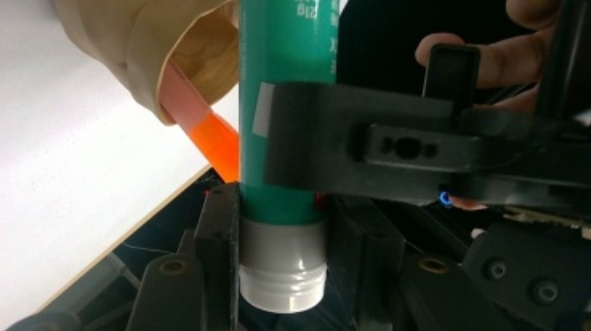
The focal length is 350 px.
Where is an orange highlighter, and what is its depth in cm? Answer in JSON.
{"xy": [207, 130], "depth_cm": 15.2}
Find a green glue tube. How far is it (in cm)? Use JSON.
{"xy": [287, 27], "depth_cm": 7.5}
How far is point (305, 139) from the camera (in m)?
0.071
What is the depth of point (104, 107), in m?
0.246
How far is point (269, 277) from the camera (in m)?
0.092
